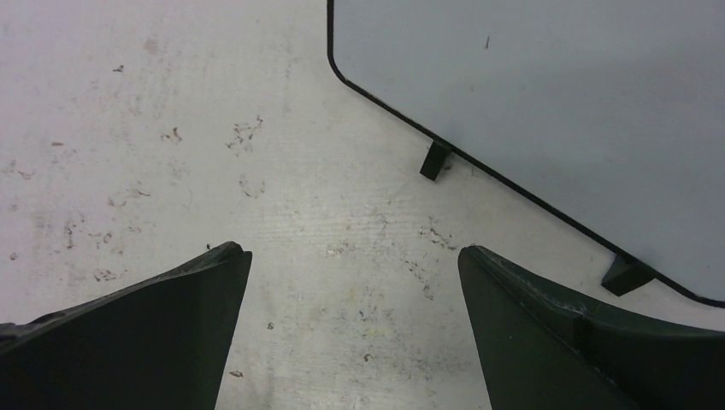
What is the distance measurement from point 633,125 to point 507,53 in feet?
0.223

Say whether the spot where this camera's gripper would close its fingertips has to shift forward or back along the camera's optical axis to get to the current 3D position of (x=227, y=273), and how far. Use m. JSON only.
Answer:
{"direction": "back", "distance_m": 0.023}

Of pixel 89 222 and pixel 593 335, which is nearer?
pixel 593 335

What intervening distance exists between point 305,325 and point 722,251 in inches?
9.93

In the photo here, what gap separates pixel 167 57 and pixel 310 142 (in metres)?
0.168

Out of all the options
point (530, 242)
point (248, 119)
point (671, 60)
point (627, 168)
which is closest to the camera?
point (671, 60)

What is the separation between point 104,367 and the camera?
0.212ft

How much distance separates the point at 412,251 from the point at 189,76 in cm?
25.2

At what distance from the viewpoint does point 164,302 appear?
8.5 centimetres

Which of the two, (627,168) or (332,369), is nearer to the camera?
(627,168)

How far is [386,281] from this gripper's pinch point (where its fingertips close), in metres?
0.132

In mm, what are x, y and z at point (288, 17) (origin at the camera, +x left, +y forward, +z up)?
(63, 325, 165)

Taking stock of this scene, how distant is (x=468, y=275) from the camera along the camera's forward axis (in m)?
0.136

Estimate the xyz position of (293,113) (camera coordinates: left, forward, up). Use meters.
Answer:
(0.055, 0.309, 0.076)

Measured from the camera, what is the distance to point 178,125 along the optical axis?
328 mm

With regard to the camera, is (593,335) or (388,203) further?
(388,203)

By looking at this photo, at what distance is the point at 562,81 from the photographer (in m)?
0.179

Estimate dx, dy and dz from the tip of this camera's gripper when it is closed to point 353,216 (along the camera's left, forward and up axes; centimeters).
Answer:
(0.2, 13.6, 0.9)

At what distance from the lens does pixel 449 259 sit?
10.54 inches

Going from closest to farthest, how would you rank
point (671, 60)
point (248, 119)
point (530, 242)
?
1. point (671, 60)
2. point (530, 242)
3. point (248, 119)

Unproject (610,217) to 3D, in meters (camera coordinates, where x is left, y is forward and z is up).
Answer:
(-0.147, 0.215, -0.008)

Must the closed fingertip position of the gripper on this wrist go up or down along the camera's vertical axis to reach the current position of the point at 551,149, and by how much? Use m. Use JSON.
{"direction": "up", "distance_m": 0.050}

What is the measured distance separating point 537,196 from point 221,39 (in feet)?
0.969

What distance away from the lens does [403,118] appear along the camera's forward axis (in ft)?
0.891

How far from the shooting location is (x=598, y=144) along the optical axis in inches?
7.46

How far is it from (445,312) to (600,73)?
17.4cm

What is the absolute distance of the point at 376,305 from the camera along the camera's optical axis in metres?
0.272
